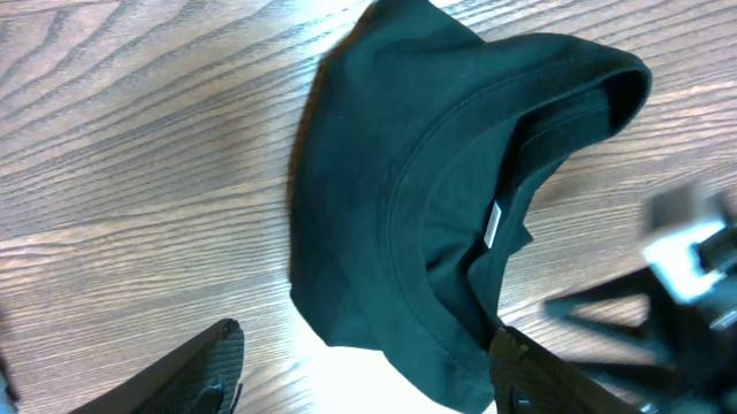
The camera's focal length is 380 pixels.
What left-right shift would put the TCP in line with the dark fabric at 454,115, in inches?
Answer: right 2.0 in
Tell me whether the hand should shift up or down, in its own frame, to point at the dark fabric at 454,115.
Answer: up
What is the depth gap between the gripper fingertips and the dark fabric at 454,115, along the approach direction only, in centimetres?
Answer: 15.2 cm
